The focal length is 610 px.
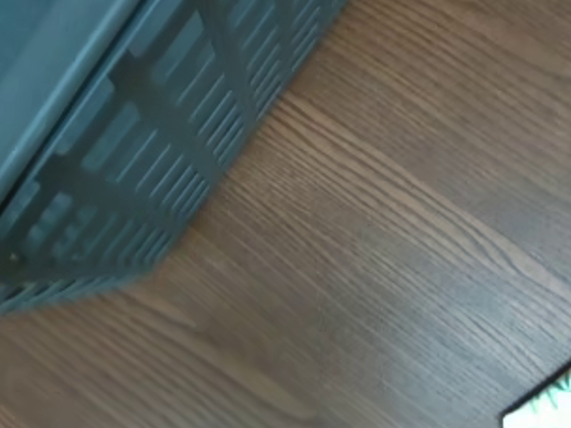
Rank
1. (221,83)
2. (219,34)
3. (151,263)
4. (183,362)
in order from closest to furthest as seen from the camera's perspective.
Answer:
(219,34) → (221,83) → (151,263) → (183,362)

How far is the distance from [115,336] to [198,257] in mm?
76

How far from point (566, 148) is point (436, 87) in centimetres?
9.4

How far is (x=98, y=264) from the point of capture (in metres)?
0.28

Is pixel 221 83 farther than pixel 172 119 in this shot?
Yes

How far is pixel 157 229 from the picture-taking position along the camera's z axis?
33.2 cm

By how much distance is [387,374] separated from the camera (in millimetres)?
384

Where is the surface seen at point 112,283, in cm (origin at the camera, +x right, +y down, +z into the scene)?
(-9.3, 3.8, 33.3)

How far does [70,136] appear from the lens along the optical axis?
18.0cm

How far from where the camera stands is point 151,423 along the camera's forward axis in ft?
1.30

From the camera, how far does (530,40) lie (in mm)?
408

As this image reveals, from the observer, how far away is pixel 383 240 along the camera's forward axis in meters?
0.40

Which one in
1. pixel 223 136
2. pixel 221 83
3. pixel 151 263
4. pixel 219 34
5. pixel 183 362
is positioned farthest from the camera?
pixel 183 362

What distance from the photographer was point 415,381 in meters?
0.38

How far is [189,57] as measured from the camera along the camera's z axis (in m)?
0.22

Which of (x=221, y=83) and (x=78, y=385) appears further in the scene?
(x=78, y=385)

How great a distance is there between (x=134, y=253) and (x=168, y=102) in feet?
0.38

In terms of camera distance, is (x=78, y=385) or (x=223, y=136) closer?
(x=223, y=136)

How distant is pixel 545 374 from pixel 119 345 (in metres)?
0.28

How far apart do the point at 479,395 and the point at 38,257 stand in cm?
28.1

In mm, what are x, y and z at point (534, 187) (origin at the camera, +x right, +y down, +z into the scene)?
(162, -17, 392)

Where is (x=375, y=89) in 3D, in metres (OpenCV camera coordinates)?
(0.061, -0.083, 0.414)

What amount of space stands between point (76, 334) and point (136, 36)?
286mm
